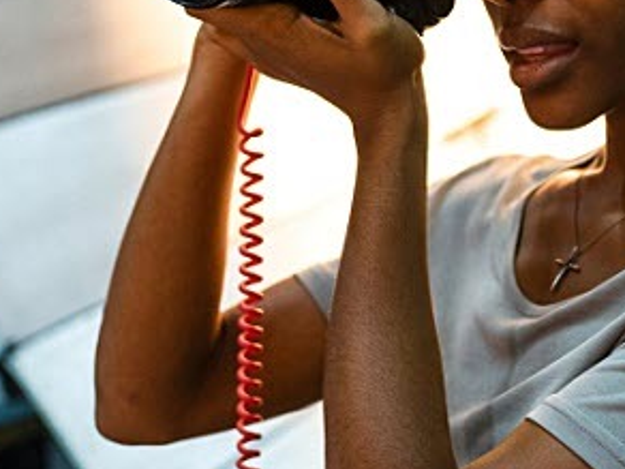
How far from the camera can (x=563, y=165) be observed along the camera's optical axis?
1.10 metres

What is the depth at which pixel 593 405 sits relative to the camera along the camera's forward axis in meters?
0.80

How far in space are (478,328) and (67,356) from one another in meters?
0.51

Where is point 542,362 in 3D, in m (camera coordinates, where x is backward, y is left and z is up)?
(-0.95, -0.14, -0.08)

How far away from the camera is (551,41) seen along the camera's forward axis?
899 mm

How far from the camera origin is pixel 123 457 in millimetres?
1384

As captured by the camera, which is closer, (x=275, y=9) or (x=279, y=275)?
(x=275, y=9)

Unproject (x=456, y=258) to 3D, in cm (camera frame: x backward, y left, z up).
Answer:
(-110, -10, -2)

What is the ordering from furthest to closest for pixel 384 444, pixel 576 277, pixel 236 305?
pixel 236 305 > pixel 576 277 > pixel 384 444

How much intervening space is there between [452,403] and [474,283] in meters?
0.09

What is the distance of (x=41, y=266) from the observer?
1.41m

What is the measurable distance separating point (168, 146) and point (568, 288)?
30 centimetres

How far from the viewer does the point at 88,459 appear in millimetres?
1378

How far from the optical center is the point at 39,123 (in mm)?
1428

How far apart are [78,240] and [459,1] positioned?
41 centimetres

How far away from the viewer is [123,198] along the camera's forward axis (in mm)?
1459

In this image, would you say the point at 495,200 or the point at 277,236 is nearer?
the point at 495,200

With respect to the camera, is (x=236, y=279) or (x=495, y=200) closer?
(x=495, y=200)

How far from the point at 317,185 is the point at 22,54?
0.29 meters

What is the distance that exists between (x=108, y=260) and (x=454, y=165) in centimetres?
35

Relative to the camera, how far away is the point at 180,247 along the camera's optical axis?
43.1 inches

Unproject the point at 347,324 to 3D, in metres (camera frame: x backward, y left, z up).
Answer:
(-0.86, -0.02, -0.05)

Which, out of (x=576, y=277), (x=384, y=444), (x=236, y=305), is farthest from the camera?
(x=236, y=305)
